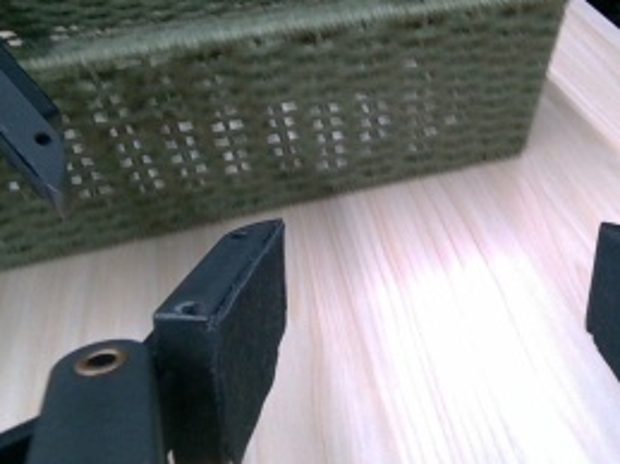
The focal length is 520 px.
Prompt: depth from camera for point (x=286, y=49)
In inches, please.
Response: ~10.0 inches

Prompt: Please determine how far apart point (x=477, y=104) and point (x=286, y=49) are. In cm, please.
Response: ~12.3 centimetres

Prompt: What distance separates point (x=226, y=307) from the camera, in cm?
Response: ~7.1 centimetres

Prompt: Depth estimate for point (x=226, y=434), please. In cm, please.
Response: ~7.1 centimetres

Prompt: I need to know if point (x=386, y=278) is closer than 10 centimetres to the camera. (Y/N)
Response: N

